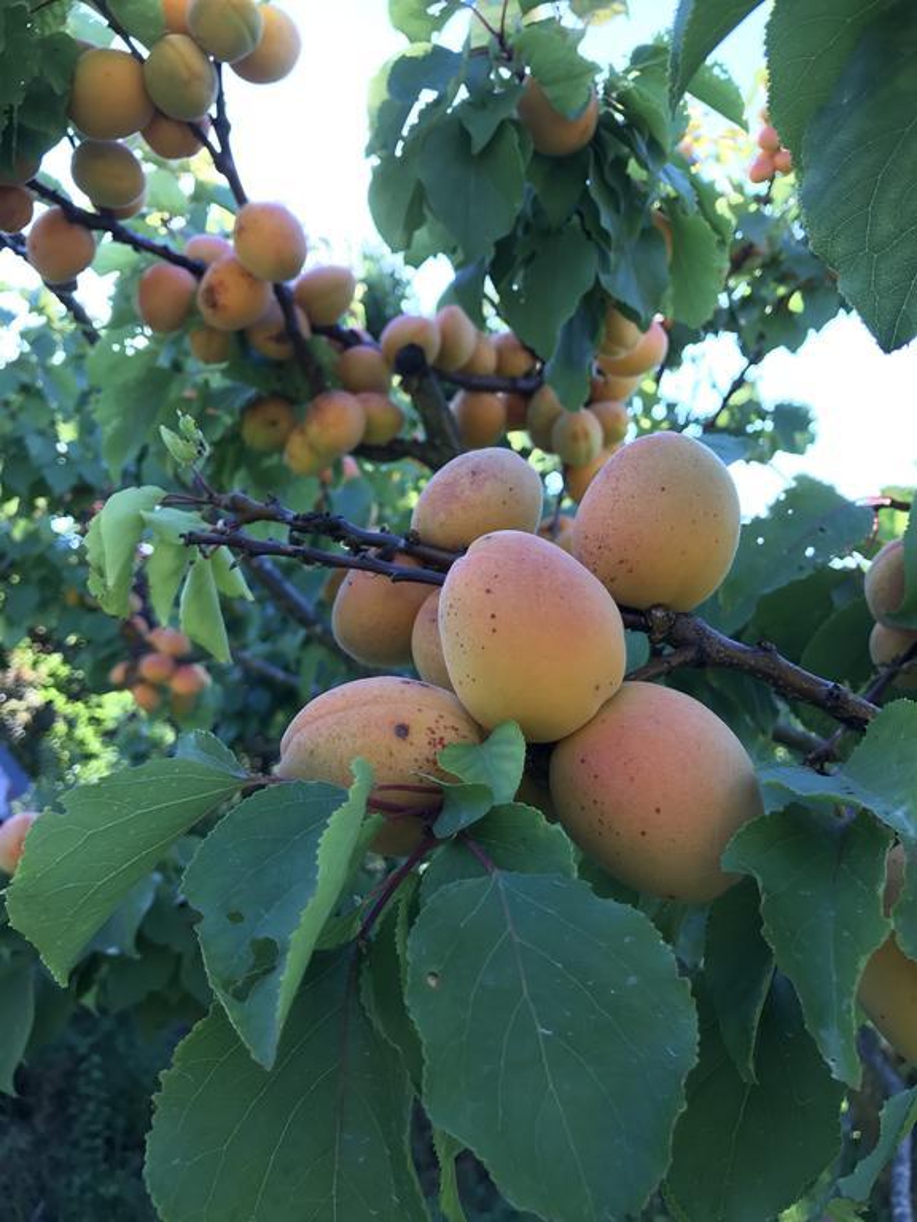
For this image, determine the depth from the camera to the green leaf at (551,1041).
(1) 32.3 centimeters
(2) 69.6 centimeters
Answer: 1
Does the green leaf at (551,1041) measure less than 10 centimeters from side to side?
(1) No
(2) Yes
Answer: 2
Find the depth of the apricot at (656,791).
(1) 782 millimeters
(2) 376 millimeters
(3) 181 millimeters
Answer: 2
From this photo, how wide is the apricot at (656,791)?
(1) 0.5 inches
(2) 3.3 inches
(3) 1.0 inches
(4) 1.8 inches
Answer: 4
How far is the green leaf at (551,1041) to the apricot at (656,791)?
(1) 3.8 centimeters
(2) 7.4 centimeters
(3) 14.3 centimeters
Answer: 2
